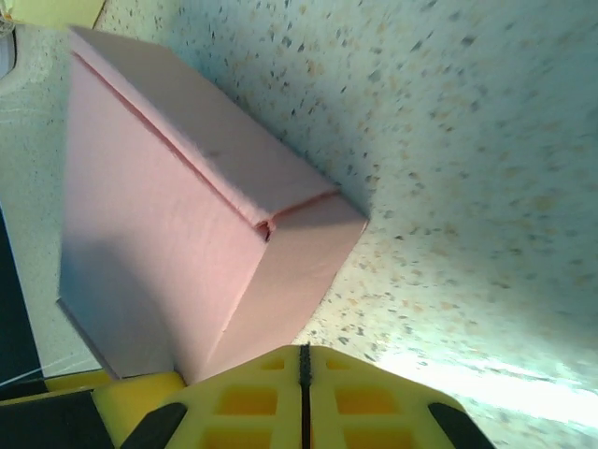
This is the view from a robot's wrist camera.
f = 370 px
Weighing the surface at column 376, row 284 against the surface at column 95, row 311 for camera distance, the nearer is the surface at column 376, row 284.
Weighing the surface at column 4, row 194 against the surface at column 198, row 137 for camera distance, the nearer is the surface at column 198, row 137.
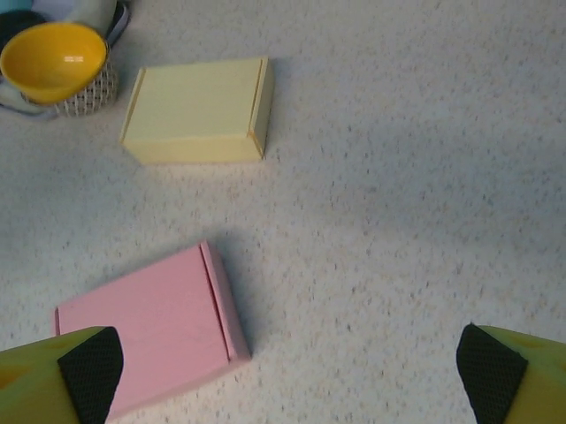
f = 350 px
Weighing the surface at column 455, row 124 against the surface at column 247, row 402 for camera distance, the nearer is the surface at column 247, row 402.
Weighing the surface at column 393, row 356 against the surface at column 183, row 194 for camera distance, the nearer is the surface at column 393, row 356.
